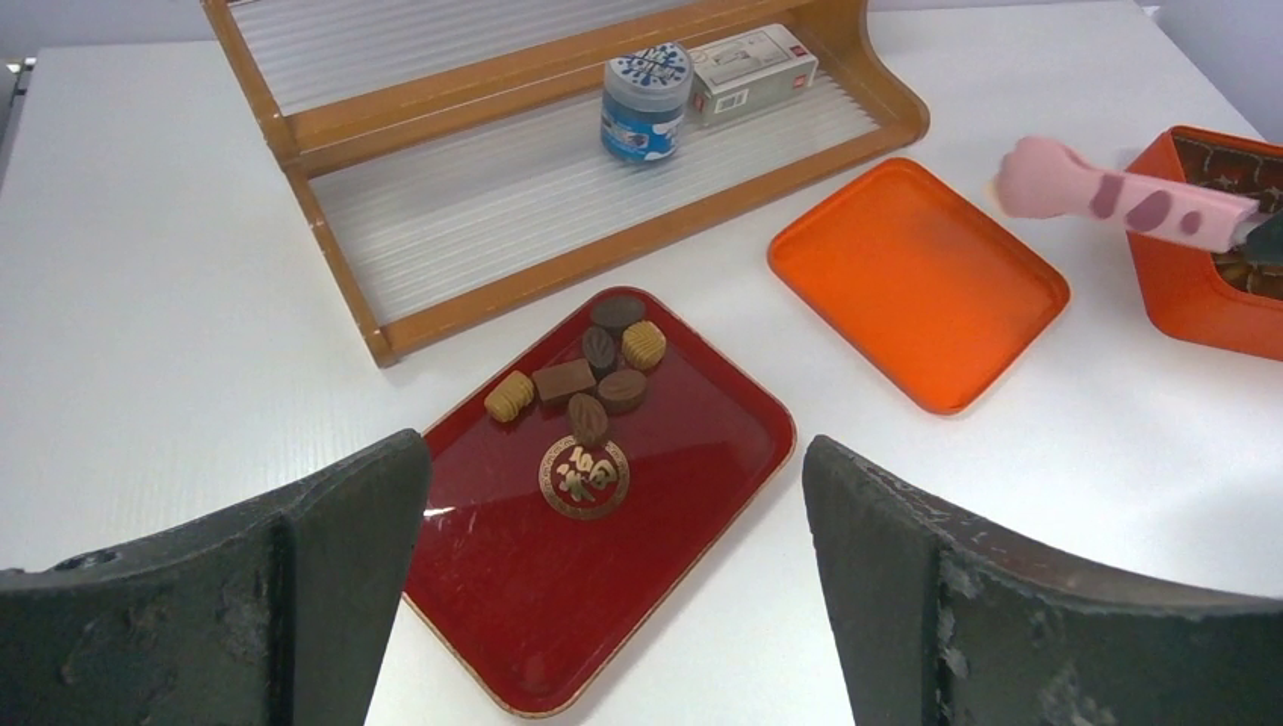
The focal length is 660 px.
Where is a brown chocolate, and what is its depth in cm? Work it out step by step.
Position in the image: (621, 389)
Endpoints: (603, 401), (646, 380)
Apparent span = sqrt((646 - 603)^2 + (401 - 380)^2) = 48 px
Real span ≈ 3.2 cm
Depth = focal length * real span / apparent span = 660 * 3.2 / 48 = 44.0 cm
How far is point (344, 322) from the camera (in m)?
0.440
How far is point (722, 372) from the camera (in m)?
0.443
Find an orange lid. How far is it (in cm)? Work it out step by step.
Position in the image: (911, 271)
Endpoints: (832, 195), (1011, 360)
Apparent span = sqrt((1011 - 832)^2 + (360 - 195)^2) = 243 px
Real span ≈ 18.8 cm
Depth = focal length * real span / apparent span = 660 * 18.8 / 243 = 51.1 cm
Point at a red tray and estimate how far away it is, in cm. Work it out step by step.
Position in the image: (536, 586)
Endpoints: (439, 636), (700, 339)
Apparent span = sqrt((700 - 439)^2 + (636 - 339)^2) = 395 px
Real span ≈ 24.2 cm
Depth = focal length * real span / apparent span = 660 * 24.2 / 395 = 40.4 cm
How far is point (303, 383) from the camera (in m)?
0.415
